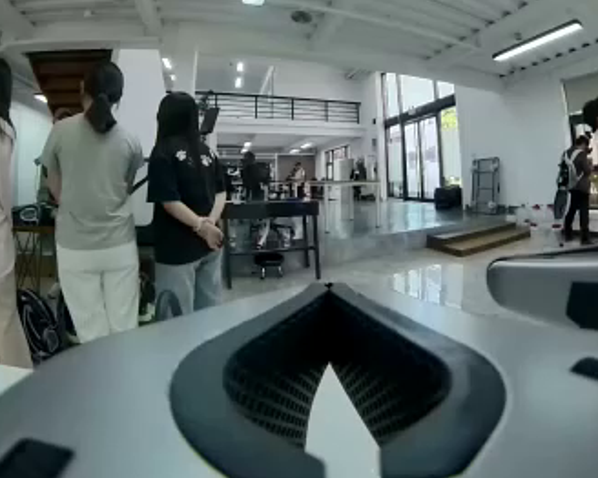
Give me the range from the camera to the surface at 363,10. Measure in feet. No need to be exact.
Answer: Approximately 7 ft.
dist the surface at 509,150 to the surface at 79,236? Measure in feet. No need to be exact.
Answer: Approximately 19 ft.
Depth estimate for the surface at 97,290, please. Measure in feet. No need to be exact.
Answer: Approximately 4 ft.
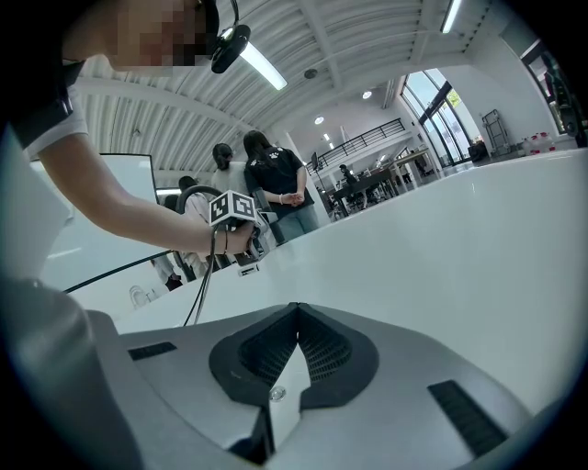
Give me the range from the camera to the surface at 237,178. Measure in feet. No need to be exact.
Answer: Approximately 3 ft.
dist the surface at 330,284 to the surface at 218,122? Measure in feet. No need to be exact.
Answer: Approximately 10 ft.
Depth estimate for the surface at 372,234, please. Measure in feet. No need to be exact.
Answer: Approximately 1 ft.
